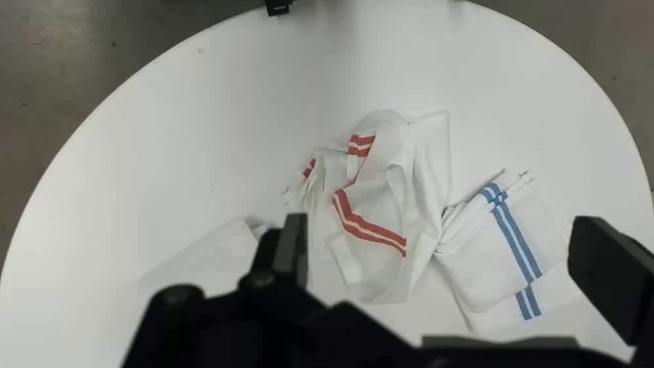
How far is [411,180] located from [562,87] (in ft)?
0.794

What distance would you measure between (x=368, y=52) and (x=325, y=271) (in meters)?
0.278

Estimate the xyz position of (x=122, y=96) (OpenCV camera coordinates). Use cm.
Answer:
(-21.9, -9.4, 52.3)

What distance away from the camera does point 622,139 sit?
0.646m

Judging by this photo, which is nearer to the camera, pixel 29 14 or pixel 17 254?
pixel 17 254

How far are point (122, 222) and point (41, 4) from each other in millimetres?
897

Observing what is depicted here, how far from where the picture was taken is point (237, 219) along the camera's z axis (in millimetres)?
581

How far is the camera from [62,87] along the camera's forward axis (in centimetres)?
123.5

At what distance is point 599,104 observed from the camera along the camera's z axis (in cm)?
62.5

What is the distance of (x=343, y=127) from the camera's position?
22.64 inches

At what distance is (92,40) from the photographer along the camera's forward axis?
1217mm

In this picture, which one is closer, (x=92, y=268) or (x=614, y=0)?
(x=92, y=268)

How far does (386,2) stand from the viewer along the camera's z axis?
1.780ft

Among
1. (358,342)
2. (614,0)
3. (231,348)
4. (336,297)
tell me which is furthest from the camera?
(614,0)

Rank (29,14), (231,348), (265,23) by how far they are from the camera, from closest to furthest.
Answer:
1. (231,348)
2. (265,23)
3. (29,14)

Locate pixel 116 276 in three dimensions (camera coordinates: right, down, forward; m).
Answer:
(-0.247, 0.109, 0.575)

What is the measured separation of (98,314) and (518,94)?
0.585 meters

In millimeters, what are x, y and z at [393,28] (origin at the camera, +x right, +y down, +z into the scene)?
(78, -181, 552)

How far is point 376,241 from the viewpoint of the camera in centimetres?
50.1

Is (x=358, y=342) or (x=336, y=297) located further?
(x=336, y=297)

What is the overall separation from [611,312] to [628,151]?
625 mm

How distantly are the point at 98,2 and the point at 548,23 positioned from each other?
4.123ft

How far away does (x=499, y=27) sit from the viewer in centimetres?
57.3
